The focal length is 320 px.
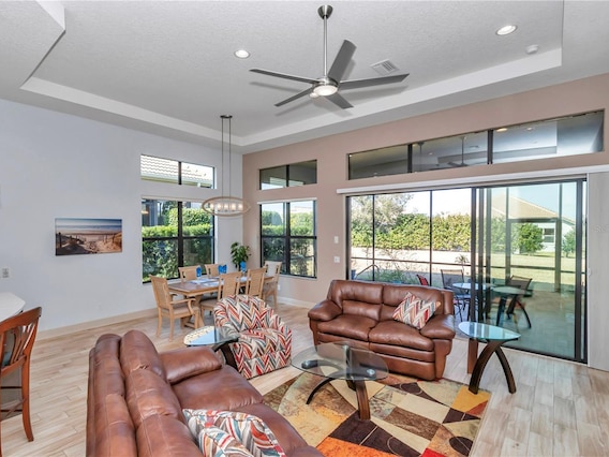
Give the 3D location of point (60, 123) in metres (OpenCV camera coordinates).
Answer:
(-3.86, -1.65, 4.91)

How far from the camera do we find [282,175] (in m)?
7.38

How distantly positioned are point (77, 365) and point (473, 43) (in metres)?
5.97

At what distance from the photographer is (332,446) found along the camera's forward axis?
2469 mm

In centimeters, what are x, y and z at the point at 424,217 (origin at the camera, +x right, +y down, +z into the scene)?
(201, -19, 555)

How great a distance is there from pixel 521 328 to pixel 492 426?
2281mm

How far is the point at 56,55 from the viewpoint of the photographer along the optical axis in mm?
3610

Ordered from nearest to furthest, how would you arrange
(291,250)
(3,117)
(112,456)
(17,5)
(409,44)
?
(112,456) < (17,5) < (409,44) < (3,117) < (291,250)

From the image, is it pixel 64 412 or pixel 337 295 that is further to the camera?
pixel 337 295

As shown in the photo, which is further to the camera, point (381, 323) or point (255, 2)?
point (381, 323)

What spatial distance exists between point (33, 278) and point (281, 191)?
469 centimetres

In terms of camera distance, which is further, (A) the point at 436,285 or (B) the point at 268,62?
(A) the point at 436,285

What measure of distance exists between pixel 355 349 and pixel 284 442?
5.77ft

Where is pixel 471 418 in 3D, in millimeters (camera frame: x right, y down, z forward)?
(1444, 1655, 2881)

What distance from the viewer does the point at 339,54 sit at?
2647mm

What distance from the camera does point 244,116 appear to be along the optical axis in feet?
19.1

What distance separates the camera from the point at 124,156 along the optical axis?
18.7ft

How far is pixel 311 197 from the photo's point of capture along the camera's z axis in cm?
680

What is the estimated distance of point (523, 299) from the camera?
4.58 meters

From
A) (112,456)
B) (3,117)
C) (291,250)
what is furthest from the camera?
(291,250)

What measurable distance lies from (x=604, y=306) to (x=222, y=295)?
16.5 feet

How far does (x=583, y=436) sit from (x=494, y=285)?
7.56ft

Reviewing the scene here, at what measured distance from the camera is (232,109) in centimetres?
548
